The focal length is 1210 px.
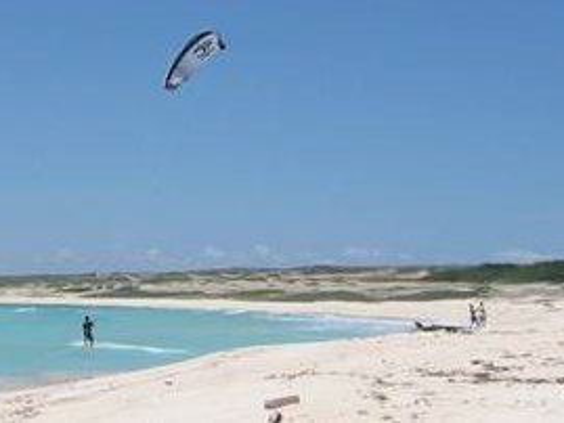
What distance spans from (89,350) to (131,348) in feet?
4.12

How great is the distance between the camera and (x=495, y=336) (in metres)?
21.9

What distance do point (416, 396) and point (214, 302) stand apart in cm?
6133

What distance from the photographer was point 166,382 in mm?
16802

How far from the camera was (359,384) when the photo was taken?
12314 millimetres

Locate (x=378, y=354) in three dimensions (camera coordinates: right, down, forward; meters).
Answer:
(1.42, 2.13, 18.29)

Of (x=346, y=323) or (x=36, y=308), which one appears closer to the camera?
(x=346, y=323)

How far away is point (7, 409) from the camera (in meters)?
15.4

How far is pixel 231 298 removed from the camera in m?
77.5

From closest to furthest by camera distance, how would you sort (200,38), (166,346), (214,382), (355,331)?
(214,382) → (200,38) → (166,346) → (355,331)

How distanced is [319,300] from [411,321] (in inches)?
857

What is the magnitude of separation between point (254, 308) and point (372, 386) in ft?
166

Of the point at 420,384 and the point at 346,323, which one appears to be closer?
the point at 420,384

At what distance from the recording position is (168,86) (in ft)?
65.3

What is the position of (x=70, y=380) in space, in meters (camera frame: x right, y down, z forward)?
(-3.92, 3.14, 22.28)

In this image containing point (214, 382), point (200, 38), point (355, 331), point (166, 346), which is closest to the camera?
point (214, 382)

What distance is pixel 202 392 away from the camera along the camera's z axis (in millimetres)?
13190

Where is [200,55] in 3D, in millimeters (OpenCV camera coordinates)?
(-1339, -2565, 19882)

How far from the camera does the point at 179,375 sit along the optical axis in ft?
61.0

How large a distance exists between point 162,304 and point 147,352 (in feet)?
139

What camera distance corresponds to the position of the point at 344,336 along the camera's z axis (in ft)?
122

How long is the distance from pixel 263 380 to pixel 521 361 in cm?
325

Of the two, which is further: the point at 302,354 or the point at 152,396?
the point at 302,354
